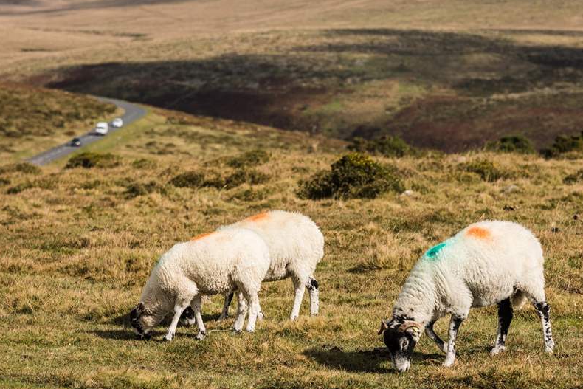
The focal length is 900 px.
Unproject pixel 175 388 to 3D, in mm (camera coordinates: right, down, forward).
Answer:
(-1456, 2436, 11345)

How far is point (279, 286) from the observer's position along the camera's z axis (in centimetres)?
1819

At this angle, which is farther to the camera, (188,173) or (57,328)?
(188,173)

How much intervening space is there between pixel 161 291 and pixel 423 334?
4209 mm

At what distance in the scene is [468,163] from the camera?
32533mm

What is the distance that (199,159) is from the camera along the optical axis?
44.2 m

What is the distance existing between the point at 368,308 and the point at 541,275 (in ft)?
12.8

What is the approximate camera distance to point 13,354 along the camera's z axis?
13.3 metres

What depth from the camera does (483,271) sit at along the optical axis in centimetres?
1228

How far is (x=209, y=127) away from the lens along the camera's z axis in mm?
76282

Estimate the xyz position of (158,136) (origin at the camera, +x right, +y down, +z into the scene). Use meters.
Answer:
(-10.36, -4.54, 70.43)

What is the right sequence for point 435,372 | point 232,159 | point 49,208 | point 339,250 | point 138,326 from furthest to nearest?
point 232,159
point 49,208
point 339,250
point 138,326
point 435,372

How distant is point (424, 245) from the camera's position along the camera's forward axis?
20.9 metres

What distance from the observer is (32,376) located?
11975 millimetres

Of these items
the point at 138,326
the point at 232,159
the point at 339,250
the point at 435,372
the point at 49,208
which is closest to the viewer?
the point at 435,372

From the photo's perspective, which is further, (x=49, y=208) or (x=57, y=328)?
(x=49, y=208)

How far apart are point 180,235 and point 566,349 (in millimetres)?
12775

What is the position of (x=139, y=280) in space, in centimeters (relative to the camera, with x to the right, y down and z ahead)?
(-317, 180, 1884)

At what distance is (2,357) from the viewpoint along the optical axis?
1312cm

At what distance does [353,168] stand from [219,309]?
43.8 feet

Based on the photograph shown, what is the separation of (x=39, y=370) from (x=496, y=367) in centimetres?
613

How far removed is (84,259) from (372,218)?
8.29 meters

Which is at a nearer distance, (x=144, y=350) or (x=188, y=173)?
(x=144, y=350)
